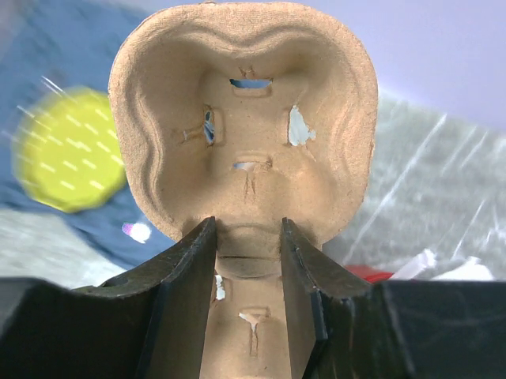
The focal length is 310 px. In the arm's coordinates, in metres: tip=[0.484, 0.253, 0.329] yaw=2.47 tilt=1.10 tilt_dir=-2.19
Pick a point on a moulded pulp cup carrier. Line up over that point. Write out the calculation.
Moulded pulp cup carrier: at (241, 118)
Where the gripper would land: (247, 226)
Gap right in the picture ≈ -0.003 m
Gap up in the picture ≈ 0.054 m
Picture right, in the arm's axes = (cos(yaw), sin(yaw)) = (cos(2.47), sin(2.47)) = (-0.783, 0.622)
Picture up, in the arm's axes = (-sin(yaw), cos(yaw)) = (-0.622, -0.783)
Move = gap right × picture right + gap up × picture up = -0.003 × (-0.783, 0.622) + 0.054 × (-0.622, -0.783) = (-0.031, -0.044) m
New position = tip + move = (0.484, 0.253) + (-0.031, -0.044) = (0.453, 0.209) m
Distance to move = √((-0.031)² + (-0.044)²) = 0.054 m
Lined up before the move (within 0.02 m)? 0.054 ≥ 0.02, so no
